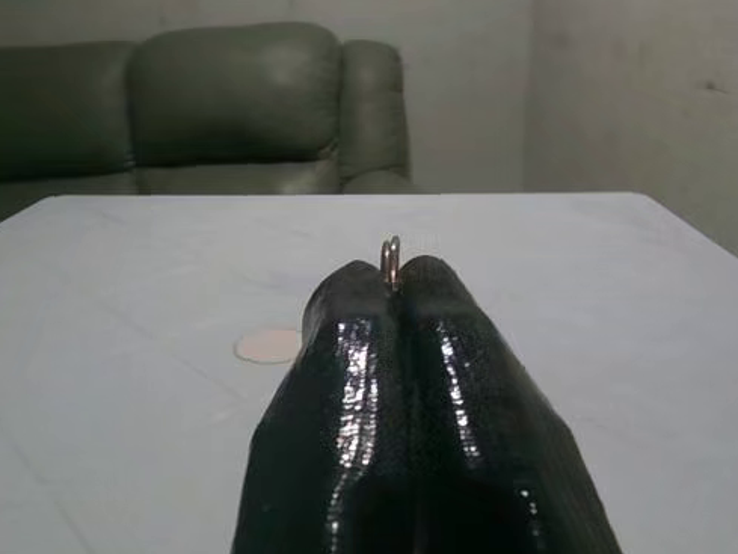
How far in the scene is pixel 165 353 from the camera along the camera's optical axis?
417 millimetres

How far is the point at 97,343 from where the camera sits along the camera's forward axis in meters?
0.432

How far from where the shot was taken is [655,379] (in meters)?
0.382

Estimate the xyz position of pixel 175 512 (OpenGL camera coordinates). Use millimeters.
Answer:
(-90, -108, -285)

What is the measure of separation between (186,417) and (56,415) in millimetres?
77

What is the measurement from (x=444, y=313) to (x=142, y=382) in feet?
1.147

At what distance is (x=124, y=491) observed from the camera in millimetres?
297

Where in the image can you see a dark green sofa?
(162,100)

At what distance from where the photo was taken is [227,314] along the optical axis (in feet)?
1.551

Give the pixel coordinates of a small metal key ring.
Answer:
(391, 260)

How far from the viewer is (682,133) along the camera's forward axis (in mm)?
863

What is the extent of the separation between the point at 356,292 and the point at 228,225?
70.8 centimetres

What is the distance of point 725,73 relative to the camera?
793 millimetres

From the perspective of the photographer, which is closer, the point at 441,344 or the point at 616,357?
the point at 441,344

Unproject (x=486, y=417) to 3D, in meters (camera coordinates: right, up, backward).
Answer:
(0.012, -0.014, -0.063)

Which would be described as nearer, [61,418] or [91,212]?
[61,418]

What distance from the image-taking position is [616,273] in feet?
1.757

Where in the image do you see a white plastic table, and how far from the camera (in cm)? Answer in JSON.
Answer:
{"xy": [88, 409], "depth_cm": 35.9}

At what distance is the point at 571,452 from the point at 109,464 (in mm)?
304
